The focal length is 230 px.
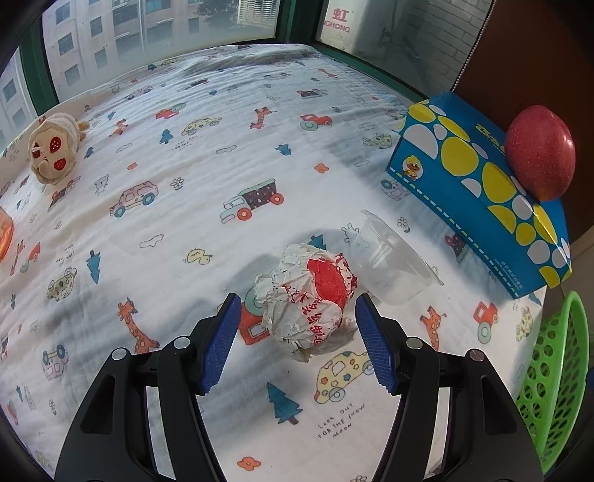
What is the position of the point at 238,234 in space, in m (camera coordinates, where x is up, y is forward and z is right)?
(0.004, 0.167, -0.045)

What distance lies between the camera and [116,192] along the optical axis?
0.552ft

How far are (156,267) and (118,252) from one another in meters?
0.043

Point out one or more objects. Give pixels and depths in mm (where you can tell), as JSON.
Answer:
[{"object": "red apple", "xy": [540, 152]}, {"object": "cartoon sheet", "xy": [208, 156], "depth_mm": 203}, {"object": "crumpled paper ball", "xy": [310, 297], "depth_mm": 102}, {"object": "small plush toy", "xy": [52, 152]}, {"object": "printed cloth", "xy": [230, 156], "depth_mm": 206}, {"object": "blue box", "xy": [479, 193], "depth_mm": 146}]

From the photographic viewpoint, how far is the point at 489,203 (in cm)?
14.2

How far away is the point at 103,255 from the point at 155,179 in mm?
87

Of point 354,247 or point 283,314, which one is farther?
point 354,247

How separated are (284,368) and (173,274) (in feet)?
0.327

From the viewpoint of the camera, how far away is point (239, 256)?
15.9 cm

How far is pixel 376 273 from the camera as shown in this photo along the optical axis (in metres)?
0.128

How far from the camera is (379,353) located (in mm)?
80

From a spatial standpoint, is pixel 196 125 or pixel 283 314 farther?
pixel 196 125

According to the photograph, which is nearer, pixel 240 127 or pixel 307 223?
pixel 307 223

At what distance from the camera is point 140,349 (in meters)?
0.114

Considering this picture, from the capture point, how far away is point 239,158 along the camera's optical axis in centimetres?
20.5

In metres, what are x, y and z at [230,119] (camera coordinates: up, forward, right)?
(0.143, 0.237, -0.082)

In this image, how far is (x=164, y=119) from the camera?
0.230 metres

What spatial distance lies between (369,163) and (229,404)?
0.807ft
